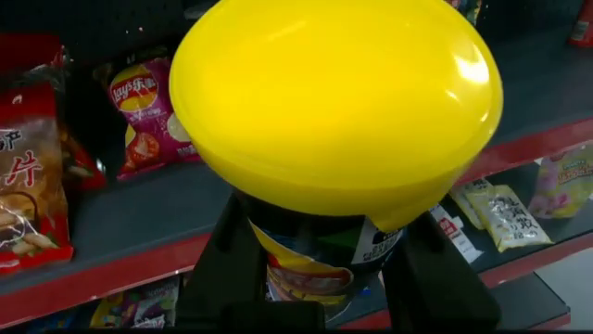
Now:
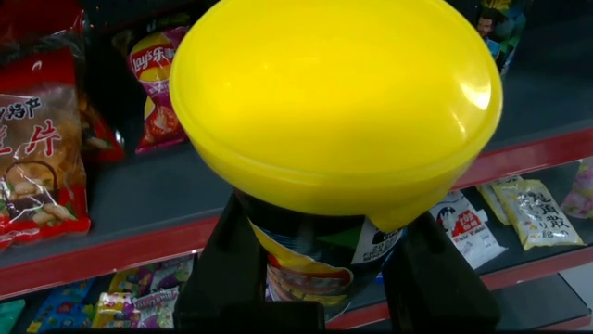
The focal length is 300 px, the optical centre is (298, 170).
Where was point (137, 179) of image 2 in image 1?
[120, 205]
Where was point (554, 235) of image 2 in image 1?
[524, 236]
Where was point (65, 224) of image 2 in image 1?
[46, 253]
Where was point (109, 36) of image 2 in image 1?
[89, 69]
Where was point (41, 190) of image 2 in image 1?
[21, 221]
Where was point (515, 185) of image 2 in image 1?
[486, 191]
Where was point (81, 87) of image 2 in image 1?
[61, 119]
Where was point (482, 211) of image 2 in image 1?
[457, 217]
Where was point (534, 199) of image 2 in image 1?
[503, 203]
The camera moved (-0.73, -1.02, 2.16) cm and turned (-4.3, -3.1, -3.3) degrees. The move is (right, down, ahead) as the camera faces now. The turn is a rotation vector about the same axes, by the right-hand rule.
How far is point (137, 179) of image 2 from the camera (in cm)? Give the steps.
Match in image 1: (120, 205)
Lens distortion: small
With the camera's turn undone = (120, 205) rotated by (4.3, 3.1, 3.3) degrees = (141, 172)
Shift in y = 172 - 179 = -7 px, too small to triangulate
Depth by eye ≈ 42.8 cm
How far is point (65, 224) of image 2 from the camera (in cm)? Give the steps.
Match in image 1: (46, 253)
Lens distortion: small
With the camera's turn undone = (46, 253) rotated by (4.3, 3.1, 3.3) degrees = (73, 213)
Shift in y = 213 - 224 = -11 px
Pixels from centre = 213 - 170 = 43 px
Depth = (focal length × move down - pixels from centre × move ahead) / shift = (300 × (-1.02) - 43 × 2.16) / (-11) = (-306 - 92.88) / (-11) = -398.88 / (-11) = 36.3 cm
